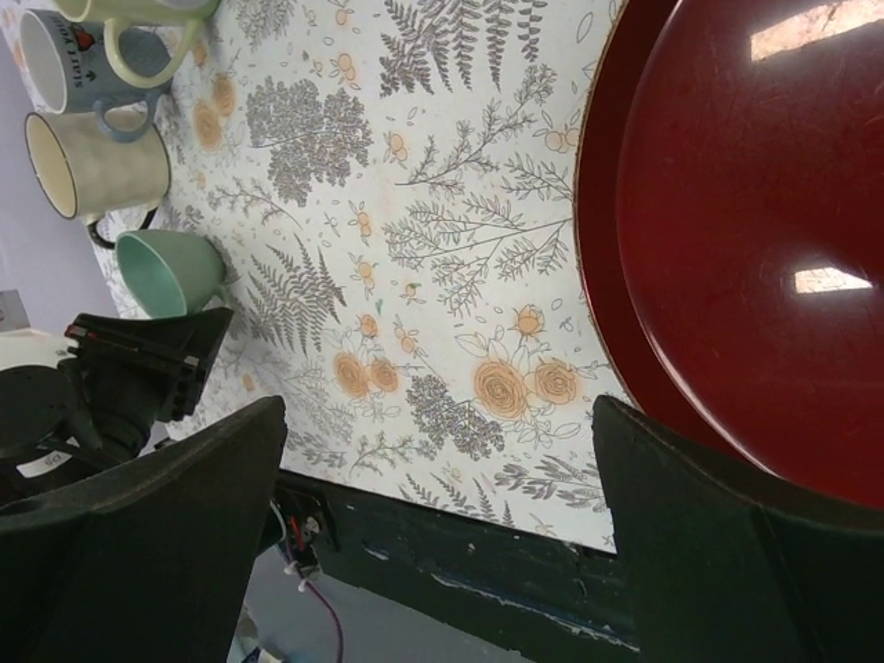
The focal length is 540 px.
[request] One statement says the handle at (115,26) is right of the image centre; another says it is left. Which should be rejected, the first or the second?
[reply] The first
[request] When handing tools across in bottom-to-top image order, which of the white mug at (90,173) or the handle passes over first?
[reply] The white mug
